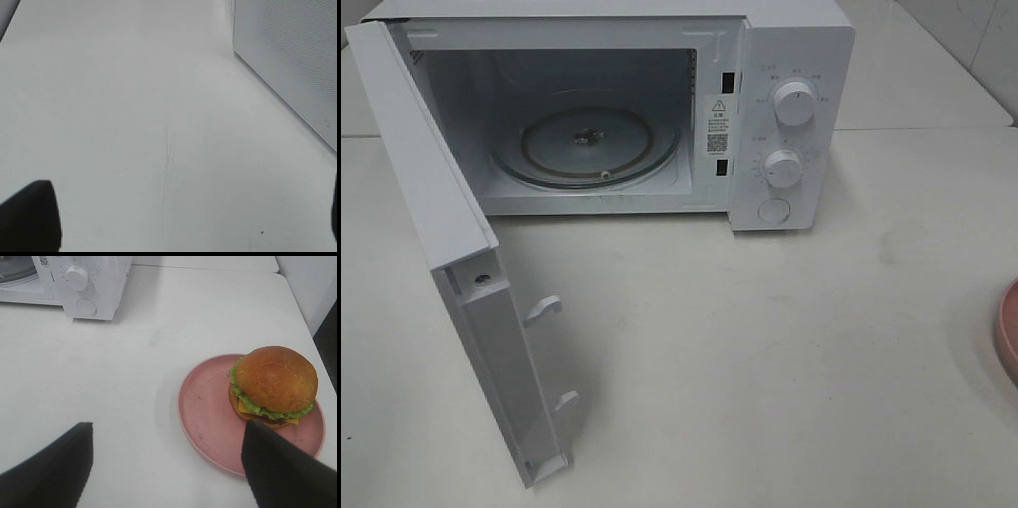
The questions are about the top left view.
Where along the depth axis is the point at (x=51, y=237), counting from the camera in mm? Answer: 119
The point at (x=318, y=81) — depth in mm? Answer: 392
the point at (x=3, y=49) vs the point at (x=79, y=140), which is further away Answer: point at (x=3, y=49)
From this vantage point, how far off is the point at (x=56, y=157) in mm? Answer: 461
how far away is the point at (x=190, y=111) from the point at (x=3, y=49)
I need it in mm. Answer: 301
